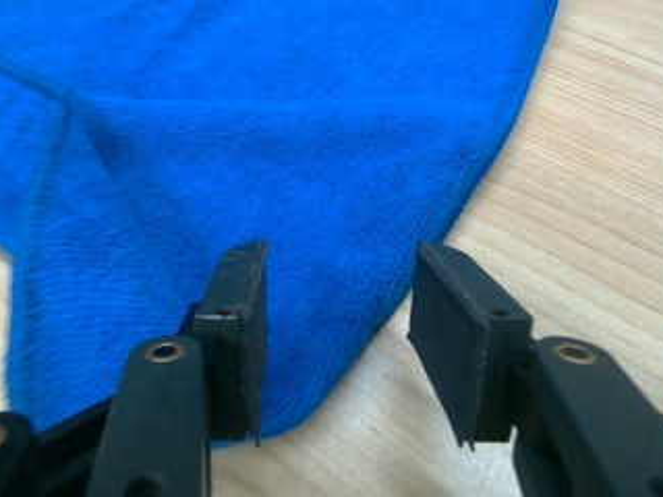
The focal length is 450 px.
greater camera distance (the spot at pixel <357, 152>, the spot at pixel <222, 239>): the spot at pixel <357, 152>
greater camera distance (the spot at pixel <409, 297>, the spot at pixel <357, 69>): the spot at pixel <357, 69>
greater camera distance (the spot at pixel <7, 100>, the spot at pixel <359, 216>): the spot at pixel <7, 100>
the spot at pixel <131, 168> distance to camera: 163 mm
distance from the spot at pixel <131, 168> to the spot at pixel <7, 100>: 79 mm
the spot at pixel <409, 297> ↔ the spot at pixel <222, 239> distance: 60 mm
